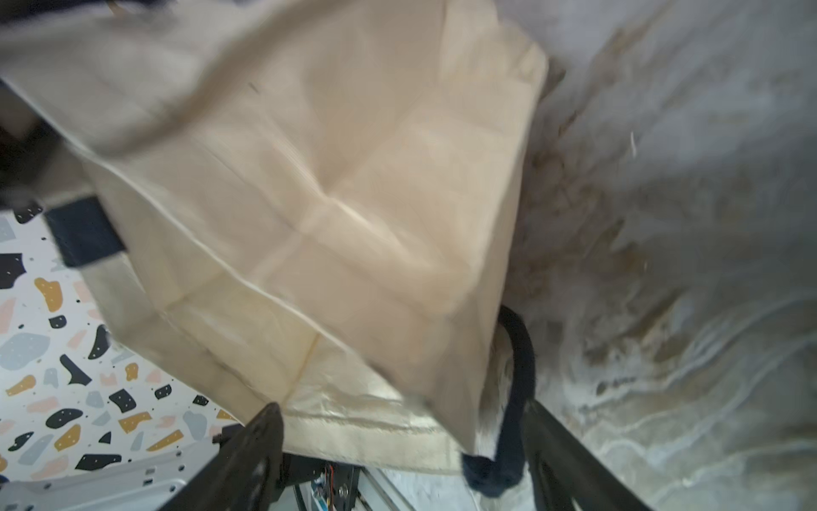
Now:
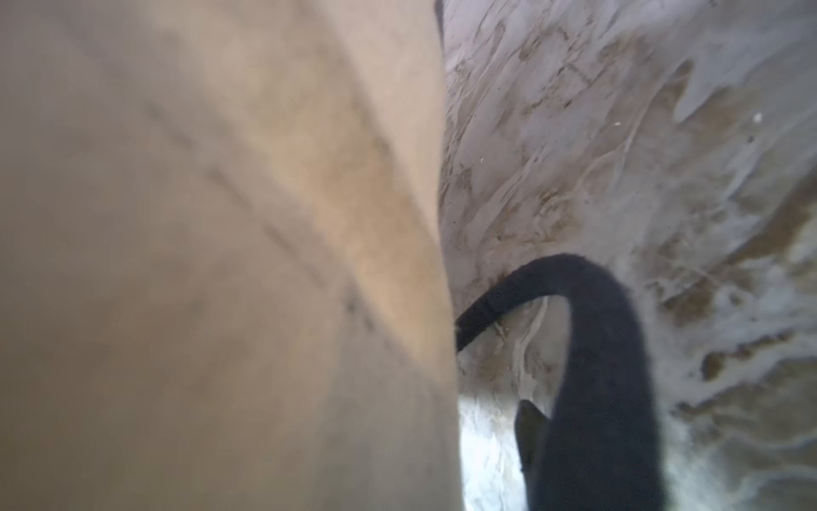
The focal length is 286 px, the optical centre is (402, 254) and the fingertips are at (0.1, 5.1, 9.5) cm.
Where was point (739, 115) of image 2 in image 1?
[638, 261]
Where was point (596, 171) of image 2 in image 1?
[565, 263]
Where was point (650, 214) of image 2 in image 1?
[588, 300]
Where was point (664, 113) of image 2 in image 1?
[606, 243]
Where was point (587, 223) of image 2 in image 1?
[555, 293]
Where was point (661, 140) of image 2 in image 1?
[601, 259]
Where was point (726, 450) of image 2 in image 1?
[599, 430]
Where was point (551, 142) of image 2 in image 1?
[542, 233]
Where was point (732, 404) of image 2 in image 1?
[606, 408]
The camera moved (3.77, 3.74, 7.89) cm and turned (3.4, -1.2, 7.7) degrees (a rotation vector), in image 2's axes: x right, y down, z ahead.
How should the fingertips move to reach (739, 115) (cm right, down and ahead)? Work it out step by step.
In image 1: (638, 261)
Lens distortion: small, but non-square pixels can throw off triangulation
Depth by eye ≈ 9.4 cm
Right of the camera ≈ 11.1 cm
Down from the camera ≈ -4.3 cm
From the fingertips = (right, down, depth) − fingertips = (11.1, -4.3, 9.4) − (0.1, 5.1, 9.5) = (11.0, -9.4, -0.1) cm
Would closing now pinch that exact spot? no
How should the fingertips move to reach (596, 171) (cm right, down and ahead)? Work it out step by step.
In image 1: (565, 263)
Lens distortion: small
Without the rotation = (565, 263) rotated by (-3.4, 1.2, -7.7) degrees = (574, 258)
Parallax in y = 258 − 171 = 87 px
Pixels from centre = 258 − 254 = 4 px
Depth = (focal length × move down − pixels from centre × move ahead) / parallax = (286 × 3.74 − 4 × 7.89) / 87 = (1069.64 − 31.56) / 87 = 1038.08 / 87 = 11.9 cm
Right of the camera ≈ 8.1 cm
Down from the camera ≈ -3.2 cm
From the fingertips = (right, down, depth) − fingertips = (8.1, -3.2, 11.9) − (0.1, 5.1, 9.5) = (8.0, -8.3, 2.4) cm
Would closing now pinch that exact spot? no
